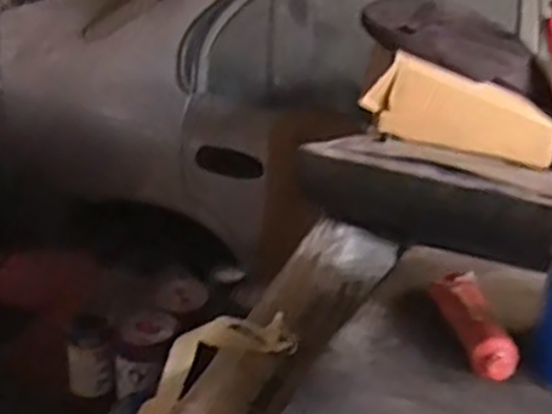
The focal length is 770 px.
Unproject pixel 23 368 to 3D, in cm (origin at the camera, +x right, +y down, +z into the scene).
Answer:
(-41.4, 26.4, 125.7)

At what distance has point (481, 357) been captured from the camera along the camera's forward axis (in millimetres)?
423

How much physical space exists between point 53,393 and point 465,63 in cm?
80.4

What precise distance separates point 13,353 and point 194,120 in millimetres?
1104

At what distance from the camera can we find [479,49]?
0.97 meters

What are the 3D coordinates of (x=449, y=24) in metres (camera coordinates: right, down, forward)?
(0.230, -0.242, 1.018)

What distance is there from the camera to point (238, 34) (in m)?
2.21

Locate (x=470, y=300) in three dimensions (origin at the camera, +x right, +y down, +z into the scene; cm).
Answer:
(11.9, 5.7, 47.4)

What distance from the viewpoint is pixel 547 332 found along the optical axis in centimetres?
43.2

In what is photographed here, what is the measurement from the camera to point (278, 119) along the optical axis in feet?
7.38

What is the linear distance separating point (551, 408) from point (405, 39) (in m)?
0.67

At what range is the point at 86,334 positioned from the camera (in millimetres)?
1245

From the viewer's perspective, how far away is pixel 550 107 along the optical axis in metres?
0.98

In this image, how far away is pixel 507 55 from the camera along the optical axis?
38.68 inches

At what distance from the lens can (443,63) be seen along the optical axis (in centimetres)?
97.4

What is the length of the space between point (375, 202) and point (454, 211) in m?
0.08
